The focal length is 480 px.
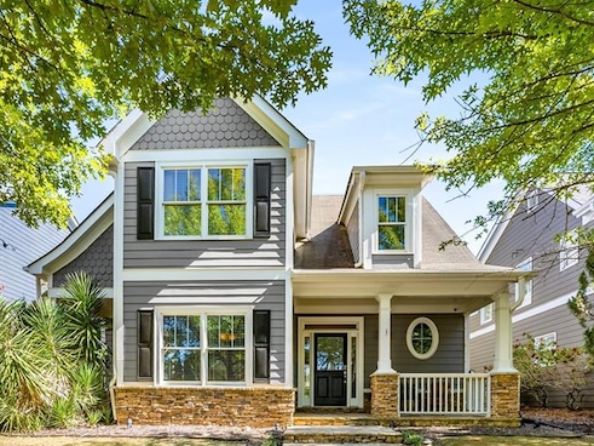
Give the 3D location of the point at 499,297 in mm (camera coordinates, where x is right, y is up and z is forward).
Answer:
(4502, -1664, 10912)

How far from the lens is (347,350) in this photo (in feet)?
42.6

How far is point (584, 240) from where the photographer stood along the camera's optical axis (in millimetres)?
8026

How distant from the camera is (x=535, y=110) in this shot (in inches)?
205

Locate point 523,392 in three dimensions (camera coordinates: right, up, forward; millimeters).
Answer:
(7034, -5259, 15212)

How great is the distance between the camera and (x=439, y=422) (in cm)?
1004

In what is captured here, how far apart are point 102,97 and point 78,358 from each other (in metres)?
6.64

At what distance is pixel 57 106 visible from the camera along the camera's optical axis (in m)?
4.81

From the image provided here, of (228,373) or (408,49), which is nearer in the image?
(408,49)

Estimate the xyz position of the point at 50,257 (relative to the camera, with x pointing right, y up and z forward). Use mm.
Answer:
(-5745, -803, 11048)

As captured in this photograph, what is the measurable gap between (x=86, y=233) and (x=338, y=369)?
724cm

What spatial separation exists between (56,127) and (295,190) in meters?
7.25

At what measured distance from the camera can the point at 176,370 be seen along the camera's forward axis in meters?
10.1

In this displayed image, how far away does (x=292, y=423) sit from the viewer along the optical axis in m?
9.74

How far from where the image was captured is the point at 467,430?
915cm

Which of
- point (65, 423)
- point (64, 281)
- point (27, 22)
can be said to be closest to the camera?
point (27, 22)

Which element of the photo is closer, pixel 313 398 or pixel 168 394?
pixel 168 394

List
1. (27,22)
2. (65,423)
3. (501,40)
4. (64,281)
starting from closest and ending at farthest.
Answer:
(27,22)
(501,40)
(65,423)
(64,281)

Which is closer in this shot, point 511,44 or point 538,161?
point 511,44

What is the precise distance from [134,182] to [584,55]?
849cm

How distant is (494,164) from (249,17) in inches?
134

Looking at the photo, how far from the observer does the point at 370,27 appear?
539 cm

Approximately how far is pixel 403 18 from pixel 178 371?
8074mm
